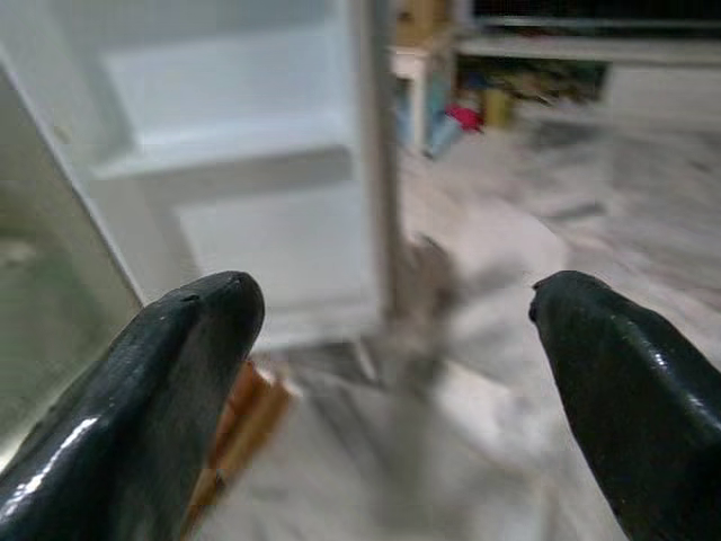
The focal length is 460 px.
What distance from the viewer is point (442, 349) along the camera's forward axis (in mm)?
1059

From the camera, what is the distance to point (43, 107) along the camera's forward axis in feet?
1.73

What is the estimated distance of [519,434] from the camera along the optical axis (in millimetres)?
900

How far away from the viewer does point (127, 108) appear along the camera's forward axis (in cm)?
56.5

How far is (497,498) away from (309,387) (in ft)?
1.43

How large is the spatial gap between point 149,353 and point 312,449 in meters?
0.92

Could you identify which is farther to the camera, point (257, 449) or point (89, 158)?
point (257, 449)

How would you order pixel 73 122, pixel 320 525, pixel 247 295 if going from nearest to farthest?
1. pixel 247 295
2. pixel 73 122
3. pixel 320 525

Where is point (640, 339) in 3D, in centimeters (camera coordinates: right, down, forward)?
(4.2, 1.1, 6.7)

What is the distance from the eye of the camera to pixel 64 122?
0.55m

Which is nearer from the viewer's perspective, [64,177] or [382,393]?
[64,177]

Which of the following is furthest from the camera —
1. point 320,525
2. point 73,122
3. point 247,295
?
point 320,525

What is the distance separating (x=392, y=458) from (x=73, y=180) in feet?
2.34

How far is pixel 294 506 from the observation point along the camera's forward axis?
0.84m

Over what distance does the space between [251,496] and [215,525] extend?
0.250 feet

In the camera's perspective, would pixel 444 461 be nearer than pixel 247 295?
No

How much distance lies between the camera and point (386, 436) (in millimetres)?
914

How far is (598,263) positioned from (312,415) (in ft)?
2.83

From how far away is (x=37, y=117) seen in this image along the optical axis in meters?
0.53

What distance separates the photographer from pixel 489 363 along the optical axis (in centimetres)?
102.2

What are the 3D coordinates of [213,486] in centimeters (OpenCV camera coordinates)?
(-27.2, 40.8, 84.9)

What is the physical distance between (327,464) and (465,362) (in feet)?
1.23

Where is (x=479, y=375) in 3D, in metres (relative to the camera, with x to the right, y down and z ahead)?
(0.261, 0.238, 0.999)
